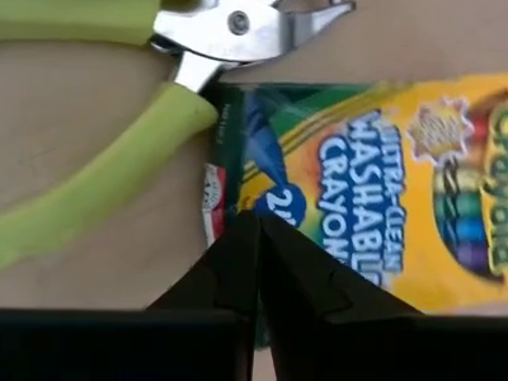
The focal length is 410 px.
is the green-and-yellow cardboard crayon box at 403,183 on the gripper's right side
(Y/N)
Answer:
Y
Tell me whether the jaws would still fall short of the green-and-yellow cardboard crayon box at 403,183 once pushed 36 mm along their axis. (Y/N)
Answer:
N
